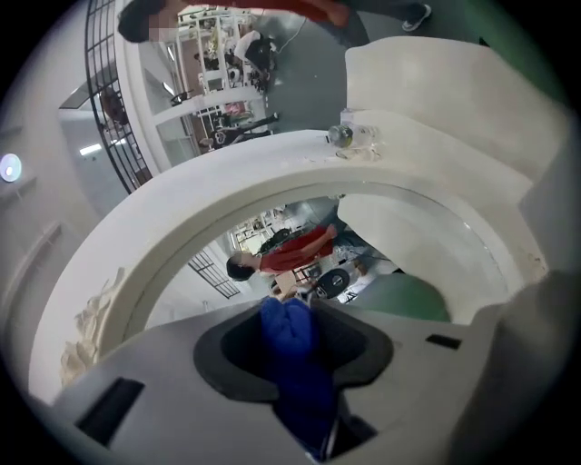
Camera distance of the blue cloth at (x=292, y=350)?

7.5 centimetres.

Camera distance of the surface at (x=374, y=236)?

64.4 centimetres.

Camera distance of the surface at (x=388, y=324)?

5.8 centimetres.

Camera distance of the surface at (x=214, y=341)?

5.1 centimetres.

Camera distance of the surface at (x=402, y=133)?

26.6 centimetres.

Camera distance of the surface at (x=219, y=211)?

21.1 centimetres.

